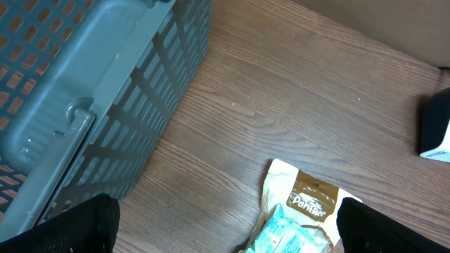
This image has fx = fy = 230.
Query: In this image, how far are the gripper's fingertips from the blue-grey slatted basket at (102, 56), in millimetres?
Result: 429 millimetres.
